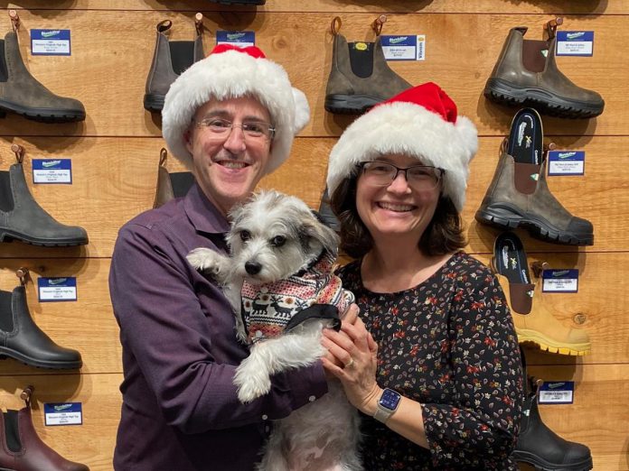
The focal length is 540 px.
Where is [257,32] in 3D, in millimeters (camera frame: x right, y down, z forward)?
(-247, -877, 2314)

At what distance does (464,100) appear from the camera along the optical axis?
2.41 metres

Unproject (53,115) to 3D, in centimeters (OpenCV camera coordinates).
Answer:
(-106, -49, 219)

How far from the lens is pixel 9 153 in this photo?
91.3 inches

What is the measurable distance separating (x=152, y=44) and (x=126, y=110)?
30 centimetres

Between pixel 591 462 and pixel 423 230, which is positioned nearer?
pixel 423 230

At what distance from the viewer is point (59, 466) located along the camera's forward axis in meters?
2.28

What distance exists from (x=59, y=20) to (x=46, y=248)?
38.4 inches

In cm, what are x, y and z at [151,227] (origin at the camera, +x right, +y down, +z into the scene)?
(-38, -2, 125)

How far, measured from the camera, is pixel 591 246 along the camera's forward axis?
2498 mm

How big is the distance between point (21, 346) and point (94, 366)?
12.6 inches

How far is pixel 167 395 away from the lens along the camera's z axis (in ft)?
3.67

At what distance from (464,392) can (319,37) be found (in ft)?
5.52

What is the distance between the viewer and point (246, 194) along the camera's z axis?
1.44m

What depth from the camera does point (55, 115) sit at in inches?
86.4

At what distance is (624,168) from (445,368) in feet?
5.76

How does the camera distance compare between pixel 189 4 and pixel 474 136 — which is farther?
pixel 189 4

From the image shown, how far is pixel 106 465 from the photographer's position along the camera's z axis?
2.46 metres

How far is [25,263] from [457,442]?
198cm

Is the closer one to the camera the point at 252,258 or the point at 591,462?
the point at 252,258

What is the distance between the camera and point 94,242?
7.79 feet
